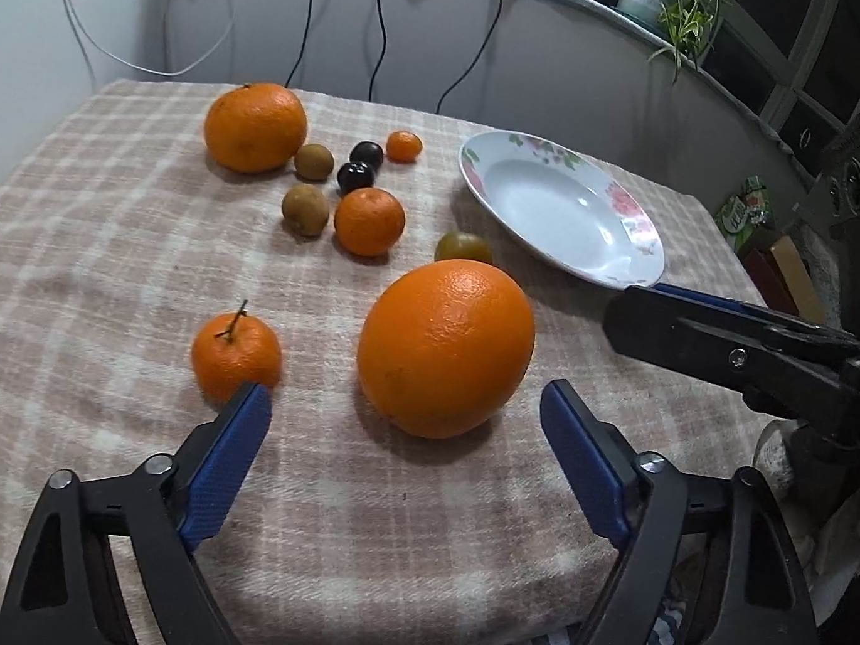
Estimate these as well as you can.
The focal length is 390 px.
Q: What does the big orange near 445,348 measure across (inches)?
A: Looks like 2.5 inches.
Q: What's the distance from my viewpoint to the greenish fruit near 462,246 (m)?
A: It's roughly 0.205 meters from the lens.
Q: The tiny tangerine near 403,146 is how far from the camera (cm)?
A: The tiny tangerine near 403,146 sits about 28.7 centimeters away.
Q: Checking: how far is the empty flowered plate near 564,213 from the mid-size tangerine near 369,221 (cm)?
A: My estimate is 18.3 centimeters.
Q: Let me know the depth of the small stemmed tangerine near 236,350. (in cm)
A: 13.0 centimeters, roughly.
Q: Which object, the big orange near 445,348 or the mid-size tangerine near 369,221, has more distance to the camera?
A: Farther: the mid-size tangerine
